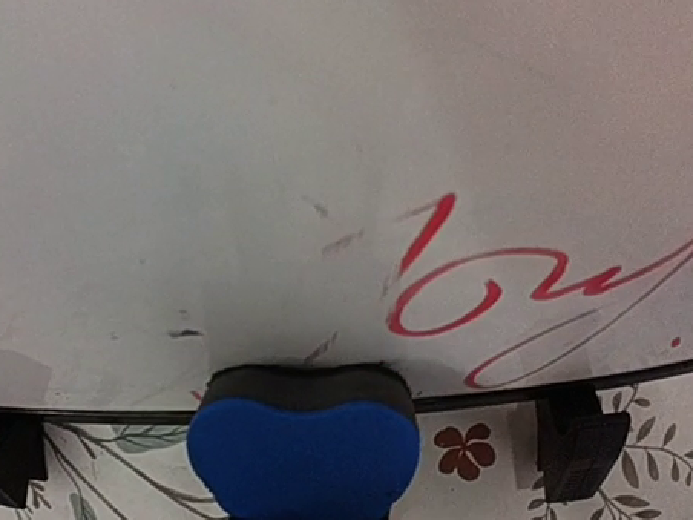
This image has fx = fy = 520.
Where in the image do you see the eraser, and how far from the camera (in cm)? Not visible? Then just say "missing".
Answer: column 302, row 454, 7.8 centimeters
